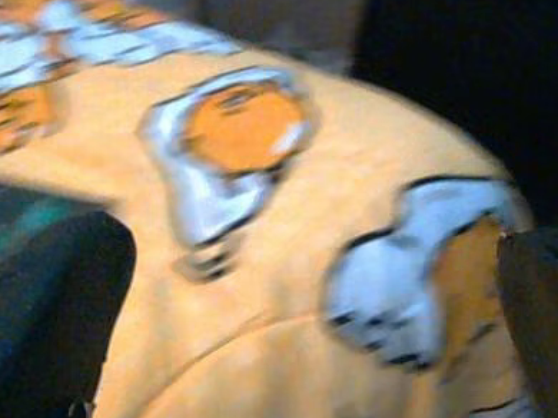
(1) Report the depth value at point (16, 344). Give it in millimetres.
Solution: 63 mm
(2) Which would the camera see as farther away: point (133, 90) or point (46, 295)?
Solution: point (133, 90)
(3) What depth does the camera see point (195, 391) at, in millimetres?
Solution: 323 mm
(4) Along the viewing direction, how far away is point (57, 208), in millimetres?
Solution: 410 mm
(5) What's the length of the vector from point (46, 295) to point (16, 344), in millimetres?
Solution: 8 mm
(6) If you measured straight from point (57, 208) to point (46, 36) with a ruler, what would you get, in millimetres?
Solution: 378 mm
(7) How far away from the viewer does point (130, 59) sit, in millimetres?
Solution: 623 mm
